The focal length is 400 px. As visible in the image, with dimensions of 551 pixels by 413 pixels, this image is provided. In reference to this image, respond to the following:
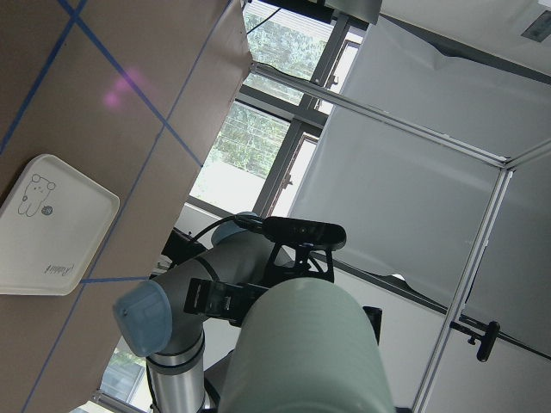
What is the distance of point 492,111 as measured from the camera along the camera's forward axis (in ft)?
8.716

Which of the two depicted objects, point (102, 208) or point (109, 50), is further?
point (102, 208)

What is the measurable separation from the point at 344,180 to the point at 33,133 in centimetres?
216.3

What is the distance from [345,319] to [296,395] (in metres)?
0.042

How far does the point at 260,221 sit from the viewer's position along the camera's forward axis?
458 millimetres

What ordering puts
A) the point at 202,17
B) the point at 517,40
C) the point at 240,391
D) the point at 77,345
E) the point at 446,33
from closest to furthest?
1. the point at 240,391
2. the point at 202,17
3. the point at 77,345
4. the point at 517,40
5. the point at 446,33

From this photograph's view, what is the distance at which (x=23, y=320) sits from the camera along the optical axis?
71.5cm

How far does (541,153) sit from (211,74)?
3.057 feet

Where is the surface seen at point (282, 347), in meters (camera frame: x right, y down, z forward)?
(0.002, 0.043, 0.122)

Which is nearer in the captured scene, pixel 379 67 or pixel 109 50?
pixel 109 50

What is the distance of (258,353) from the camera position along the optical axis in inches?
4.98

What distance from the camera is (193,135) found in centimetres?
112.3

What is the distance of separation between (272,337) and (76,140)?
63.1 centimetres

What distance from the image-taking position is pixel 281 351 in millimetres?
121

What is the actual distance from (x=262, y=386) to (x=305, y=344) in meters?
0.018

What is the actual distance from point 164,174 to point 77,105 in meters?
0.430

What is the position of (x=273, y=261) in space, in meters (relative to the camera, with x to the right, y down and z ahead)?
(-0.002, 0.056, 0.420)

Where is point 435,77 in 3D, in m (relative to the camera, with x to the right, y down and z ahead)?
(1.085, -0.893, 2.714)

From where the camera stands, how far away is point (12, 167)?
1.787ft

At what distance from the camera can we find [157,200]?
107.2cm

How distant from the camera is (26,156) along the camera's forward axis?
0.560 m

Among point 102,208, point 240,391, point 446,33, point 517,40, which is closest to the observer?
point 240,391

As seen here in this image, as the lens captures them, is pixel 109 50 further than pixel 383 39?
No
